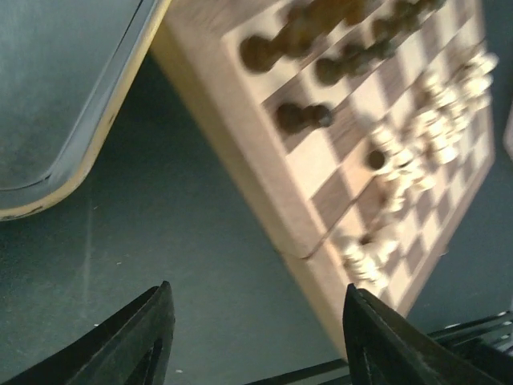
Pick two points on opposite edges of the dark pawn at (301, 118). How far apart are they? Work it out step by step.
Physical size ≈ 2.7 cm
Edges: (277, 118), (332, 118)
Size in the image = 332 − 277 = 55 px
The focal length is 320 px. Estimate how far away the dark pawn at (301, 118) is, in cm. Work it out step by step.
Distance = focal length × physical size ÷ size in the image = 320 × 2.7 ÷ 55 = 15.7 cm
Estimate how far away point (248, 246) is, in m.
0.184
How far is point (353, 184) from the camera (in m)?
0.198
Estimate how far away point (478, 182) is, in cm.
34.4
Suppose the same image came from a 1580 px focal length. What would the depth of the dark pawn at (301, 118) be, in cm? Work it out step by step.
Distance = focal length × physical size ÷ size in the image = 1580 × 2.7 ÷ 55 = 77.6 cm
